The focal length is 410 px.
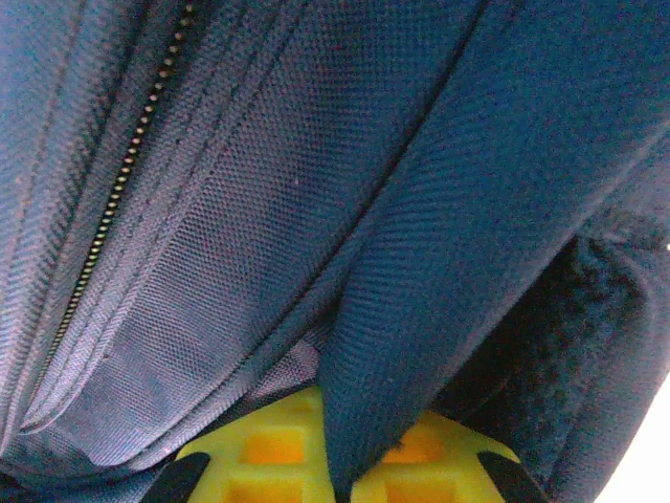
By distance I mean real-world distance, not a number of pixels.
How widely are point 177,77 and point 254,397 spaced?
68 millimetres

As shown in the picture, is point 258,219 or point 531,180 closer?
point 531,180

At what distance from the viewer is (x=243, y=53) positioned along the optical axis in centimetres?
6.4

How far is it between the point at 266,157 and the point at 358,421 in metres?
0.048

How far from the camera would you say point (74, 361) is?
3.89 inches

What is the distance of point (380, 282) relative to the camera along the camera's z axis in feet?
0.211

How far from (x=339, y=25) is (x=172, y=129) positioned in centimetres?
3.3

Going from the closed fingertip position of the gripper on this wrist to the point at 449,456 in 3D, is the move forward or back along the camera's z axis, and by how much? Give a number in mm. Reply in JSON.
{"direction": "back", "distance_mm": 31}

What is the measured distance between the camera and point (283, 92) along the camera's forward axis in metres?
0.069

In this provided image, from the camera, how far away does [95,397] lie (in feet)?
0.354

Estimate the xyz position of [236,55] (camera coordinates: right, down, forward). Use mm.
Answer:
(-16, -32, 64)

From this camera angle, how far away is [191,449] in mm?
64

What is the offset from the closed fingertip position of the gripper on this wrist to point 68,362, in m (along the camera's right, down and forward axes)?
(-0.067, -0.009, 0.006)

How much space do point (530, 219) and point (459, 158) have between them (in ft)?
0.043

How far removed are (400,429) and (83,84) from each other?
7.2 cm

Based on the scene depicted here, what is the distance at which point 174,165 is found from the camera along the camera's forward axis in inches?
2.88

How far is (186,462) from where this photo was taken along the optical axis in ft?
0.199

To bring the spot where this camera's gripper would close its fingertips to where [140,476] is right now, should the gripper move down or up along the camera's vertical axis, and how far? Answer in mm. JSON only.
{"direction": "down", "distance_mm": 27}

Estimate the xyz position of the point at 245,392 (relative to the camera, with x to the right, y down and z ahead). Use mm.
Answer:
(-20, 31, 91)

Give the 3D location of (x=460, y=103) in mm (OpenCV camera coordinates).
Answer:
(18, -23, 61)

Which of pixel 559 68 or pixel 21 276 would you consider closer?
pixel 559 68

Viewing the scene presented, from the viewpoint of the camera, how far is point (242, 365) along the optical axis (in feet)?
0.291

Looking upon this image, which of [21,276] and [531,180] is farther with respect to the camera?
[21,276]

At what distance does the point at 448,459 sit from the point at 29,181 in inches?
3.22

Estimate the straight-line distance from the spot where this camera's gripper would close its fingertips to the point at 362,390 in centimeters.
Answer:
3.2
